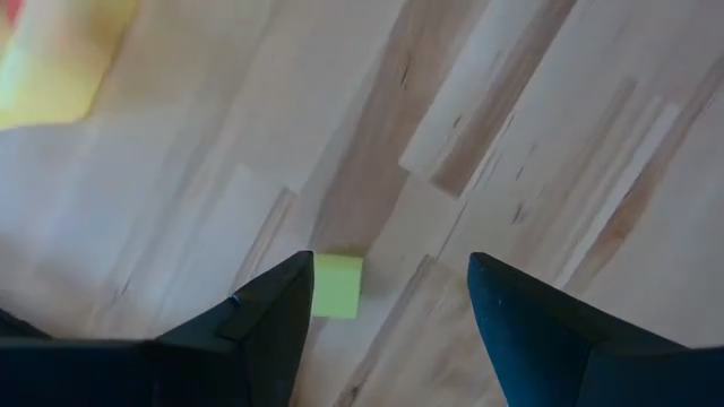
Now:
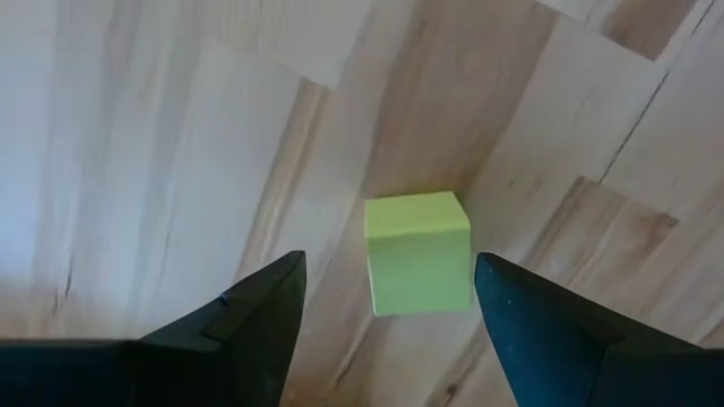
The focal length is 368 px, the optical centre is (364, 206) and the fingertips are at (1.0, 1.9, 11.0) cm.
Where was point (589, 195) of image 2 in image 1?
[431, 267]
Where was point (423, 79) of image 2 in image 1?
[343, 194]
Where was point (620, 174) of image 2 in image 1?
[447, 257]
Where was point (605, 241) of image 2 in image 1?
[442, 298]
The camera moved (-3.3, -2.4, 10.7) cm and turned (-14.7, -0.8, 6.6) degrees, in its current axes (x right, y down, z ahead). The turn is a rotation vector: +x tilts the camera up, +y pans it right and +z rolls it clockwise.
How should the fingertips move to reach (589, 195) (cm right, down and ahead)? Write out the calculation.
Match in image 1: (431, 267)
Lens distortion: small
Corrected for the turn = (431, 267) rotated by (14.7, 0.8, -6.6) degrees = (437, 164)
Shift in x = 437 - 589 = -152 px
Pixels from centre = 437 - 364 = 73 px
Depth = (focal length * move right - pixels from centre * move ahead) / shift = (368 * (-3.3) - 73 * 10.7) / (-152) = (-1214.4 - 781.1) / (-152) = -1995.5 / (-152) = 13.1 cm
Right of the camera = (x - centre x) * depth / focal length = (589 - 364) * 13.1 / 368 = 8.0 cm
Down from the camera = (y - centre y) * depth / focal length = (195 - 206) * 13.1 / 368 = -0.4 cm
From the fingertips = (right, down, depth) - fingertips = (8.0, -0.4, 13.1) - (1.0, 1.9, 11.0) = (7.0, -2.3, 2.1) cm
Would closing now pinch that exact spot? no
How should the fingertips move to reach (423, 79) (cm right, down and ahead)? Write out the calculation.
Match in image 1: (343, 194)
Lens distortion: small
Corrected for the turn = (343, 194) rotated by (14.7, 0.8, -6.6) degrees = (340, 99)
Shift in x = 340 - 423 = -83 px
Pixels from centre = 340 - 364 = -24 px
Depth = (focal length * move right - pixels from centre * move ahead) / shift = (368 * (-3.3) - (-24) * 10.7) / (-83) = (-1214.4 - (-256.8)) / (-83) = -957.6 / (-83) = 11.5 cm
Right of the camera = (x - centre x) * depth / focal length = (423 - 364) * 11.5 / 368 = 1.8 cm
Down from the camera = (y - centre y) * depth / focal length = (79 - 206) * 11.5 / 368 = -4.0 cm
From the fingertips = (right, down, depth) - fingertips = (1.8, -4.0, 11.5) - (1.0, 1.9, 11.0) = (0.8, -5.9, 0.5) cm
Would closing now pinch that exact spot? no
